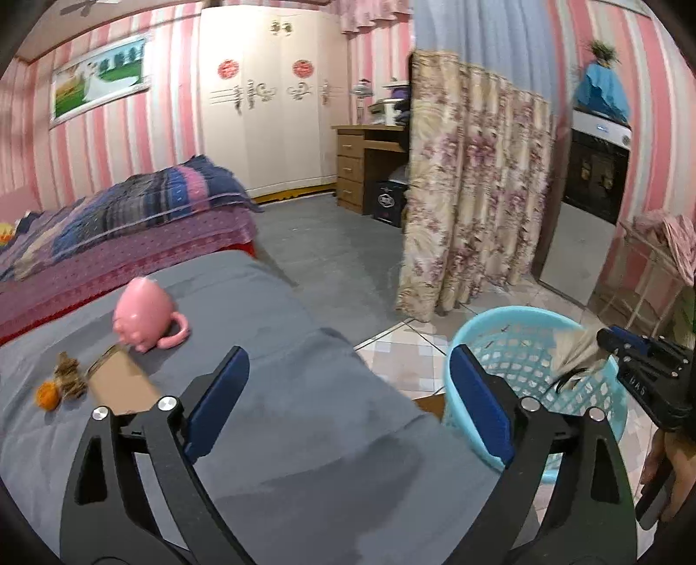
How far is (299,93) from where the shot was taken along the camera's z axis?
86.44 inches

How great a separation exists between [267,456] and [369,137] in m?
2.07

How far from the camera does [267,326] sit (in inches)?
12.01

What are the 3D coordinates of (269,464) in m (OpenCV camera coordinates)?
(-0.062, 0.149, 0.169)

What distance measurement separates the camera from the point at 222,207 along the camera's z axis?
1.05 m

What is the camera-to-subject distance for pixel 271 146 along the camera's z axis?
2315 millimetres

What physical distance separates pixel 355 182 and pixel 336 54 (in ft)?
5.34

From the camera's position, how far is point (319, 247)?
5.509 feet

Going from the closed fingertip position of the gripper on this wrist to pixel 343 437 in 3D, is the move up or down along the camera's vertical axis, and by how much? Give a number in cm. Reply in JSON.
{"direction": "down", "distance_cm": 9.8}

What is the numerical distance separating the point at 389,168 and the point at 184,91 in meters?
2.37

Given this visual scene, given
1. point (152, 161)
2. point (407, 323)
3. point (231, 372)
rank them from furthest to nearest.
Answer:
point (152, 161) > point (407, 323) > point (231, 372)

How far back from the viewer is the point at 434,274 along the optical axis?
87.2cm

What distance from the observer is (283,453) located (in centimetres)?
17.9

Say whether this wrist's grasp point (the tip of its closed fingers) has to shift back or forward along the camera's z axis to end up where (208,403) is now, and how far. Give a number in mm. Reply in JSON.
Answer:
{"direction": "back", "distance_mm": 58}

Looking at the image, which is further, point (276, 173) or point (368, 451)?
point (276, 173)

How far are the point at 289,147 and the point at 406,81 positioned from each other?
131.9 cm

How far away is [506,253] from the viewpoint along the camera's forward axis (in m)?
1.07

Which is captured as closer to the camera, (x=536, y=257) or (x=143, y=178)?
(x=536, y=257)

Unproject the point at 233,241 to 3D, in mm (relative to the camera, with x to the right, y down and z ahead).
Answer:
(-517, -160, 1135)

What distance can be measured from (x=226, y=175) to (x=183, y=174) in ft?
1.29

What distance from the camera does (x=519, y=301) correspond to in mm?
1152

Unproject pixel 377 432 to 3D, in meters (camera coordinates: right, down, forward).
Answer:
(0.025, 0.131, 0.198)

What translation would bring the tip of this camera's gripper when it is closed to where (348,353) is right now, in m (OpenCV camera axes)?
(0.001, 0.048, 0.154)

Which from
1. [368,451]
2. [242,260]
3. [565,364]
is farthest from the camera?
[242,260]

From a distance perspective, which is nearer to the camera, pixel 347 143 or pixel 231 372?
pixel 231 372

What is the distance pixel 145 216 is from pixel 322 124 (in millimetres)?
2181

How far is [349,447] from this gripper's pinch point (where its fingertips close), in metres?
0.12
